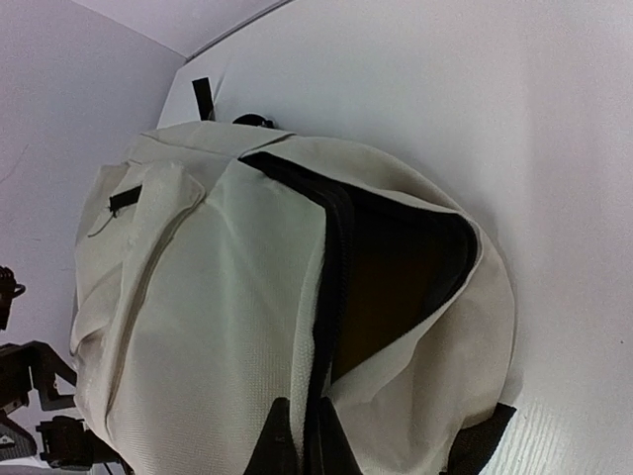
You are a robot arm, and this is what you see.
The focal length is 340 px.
Query: Could you check which is nearer to the camera, pixel (438,296) or the bag located at (218,297)?
Result: the bag located at (218,297)
Query: Which has the larger depth value, pixel (480,338) or pixel (190,334)?
Result: pixel (480,338)
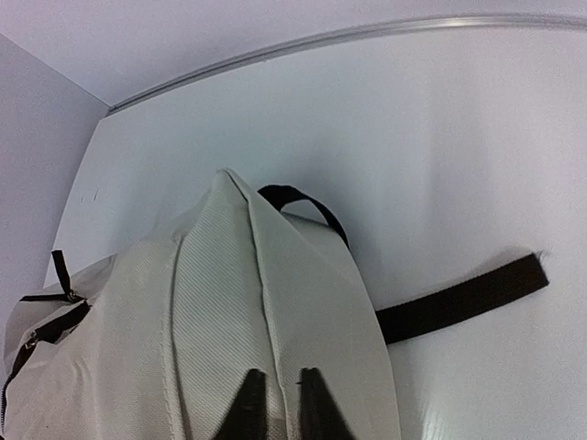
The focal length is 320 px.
Query: Could you check which is nearer to the camera, the bag located at (220,312) or pixel (363,56)?
Result: the bag located at (220,312)
Query: Which has the larger depth value, pixel (422,292) or pixel (188,396)?
Result: pixel (422,292)
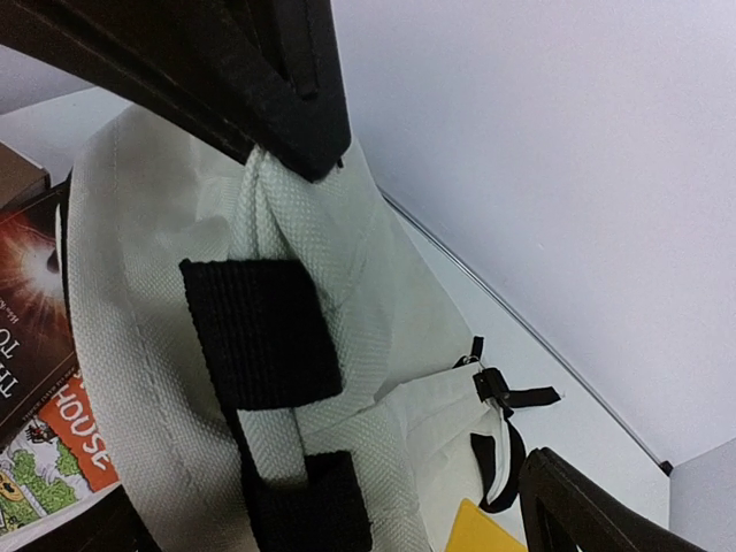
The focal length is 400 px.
Query: Could you check which is nearer to the camera, pixel (572,372) or pixel (515,67)?
Result: pixel (515,67)
Query: Which has the larger depth value, pixel (262,392) or pixel (603,224)?
Result: pixel (603,224)
